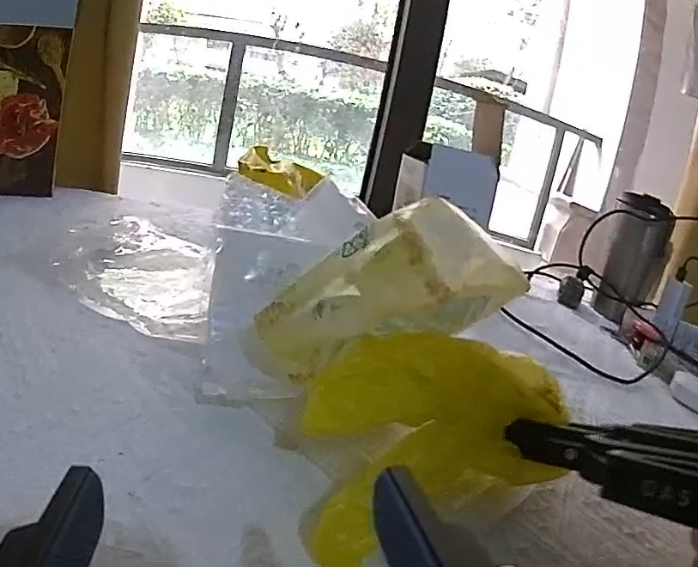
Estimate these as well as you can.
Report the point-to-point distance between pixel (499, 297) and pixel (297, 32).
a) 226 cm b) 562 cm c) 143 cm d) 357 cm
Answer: a
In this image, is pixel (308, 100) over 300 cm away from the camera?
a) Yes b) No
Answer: b
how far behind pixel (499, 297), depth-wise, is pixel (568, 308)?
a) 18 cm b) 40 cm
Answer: b
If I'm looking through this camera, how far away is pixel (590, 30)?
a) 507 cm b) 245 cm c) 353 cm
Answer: b
